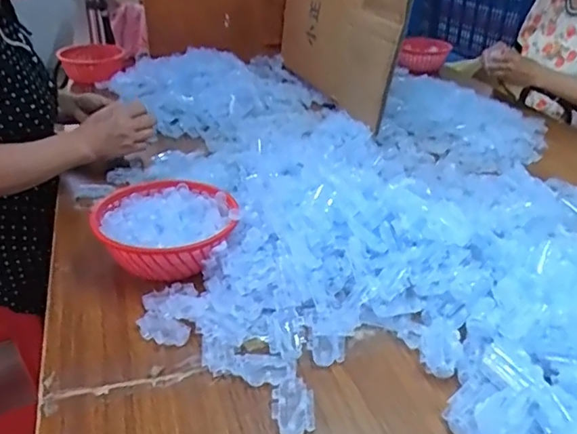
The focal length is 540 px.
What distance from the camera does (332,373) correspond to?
611 mm

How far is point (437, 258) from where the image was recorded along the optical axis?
28.98 inches

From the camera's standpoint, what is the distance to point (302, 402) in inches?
22.42

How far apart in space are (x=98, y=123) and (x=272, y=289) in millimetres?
473

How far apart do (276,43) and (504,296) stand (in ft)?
3.679

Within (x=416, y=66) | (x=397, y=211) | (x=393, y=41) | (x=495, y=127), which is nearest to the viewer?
(x=397, y=211)

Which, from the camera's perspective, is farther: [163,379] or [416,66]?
[416,66]

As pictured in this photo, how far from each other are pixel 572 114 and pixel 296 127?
2.472 ft

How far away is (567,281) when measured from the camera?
65.7 cm

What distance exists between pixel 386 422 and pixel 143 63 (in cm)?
114.4

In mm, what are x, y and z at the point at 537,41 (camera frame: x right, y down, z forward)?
(667, -469, 1435)

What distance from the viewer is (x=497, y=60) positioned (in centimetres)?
133.4

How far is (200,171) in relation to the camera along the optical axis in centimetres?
93.0

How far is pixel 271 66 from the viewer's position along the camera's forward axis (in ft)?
5.006

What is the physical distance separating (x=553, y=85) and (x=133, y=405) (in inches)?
48.24

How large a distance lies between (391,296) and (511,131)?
2.270ft

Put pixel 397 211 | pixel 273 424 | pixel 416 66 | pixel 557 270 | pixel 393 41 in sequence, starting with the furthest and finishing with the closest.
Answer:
pixel 416 66 → pixel 393 41 → pixel 397 211 → pixel 557 270 → pixel 273 424

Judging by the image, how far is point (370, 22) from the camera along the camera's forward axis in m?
1.091

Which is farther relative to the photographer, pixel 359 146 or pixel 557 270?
pixel 359 146

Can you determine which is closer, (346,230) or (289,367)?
(289,367)

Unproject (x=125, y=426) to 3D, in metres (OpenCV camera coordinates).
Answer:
(-0.166, 0.213, 0.546)

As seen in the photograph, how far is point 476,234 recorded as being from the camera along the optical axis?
765 millimetres

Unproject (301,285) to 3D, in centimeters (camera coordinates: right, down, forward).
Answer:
(1.7, 8.7, 68.2)
